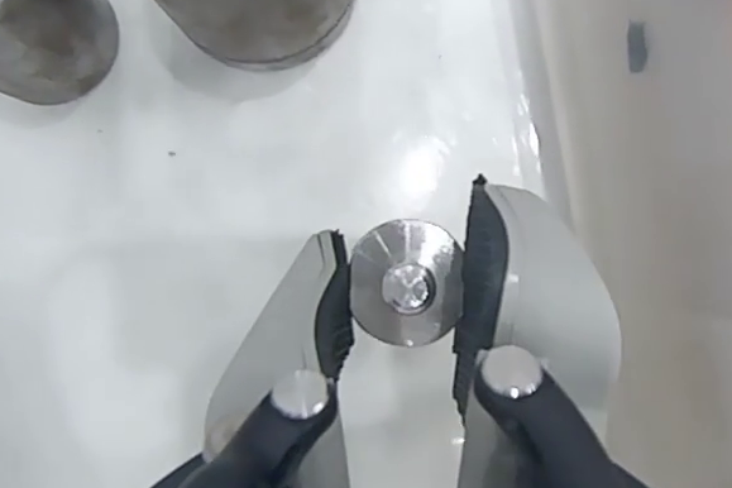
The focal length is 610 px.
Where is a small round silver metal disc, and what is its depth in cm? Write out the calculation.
Location: (406, 266)
Opposite edges: (404, 345), (407, 219)
Size in the image = sqrt((407 - 404)**2 + (345 - 219)**2) = 126 px
Real size ~ 2.7 cm
Depth = focal length * real size / size in the image = 610 * 2.7 / 126 = 13.1 cm
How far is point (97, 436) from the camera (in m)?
0.167
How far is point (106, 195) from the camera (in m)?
0.166
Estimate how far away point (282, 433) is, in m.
0.081
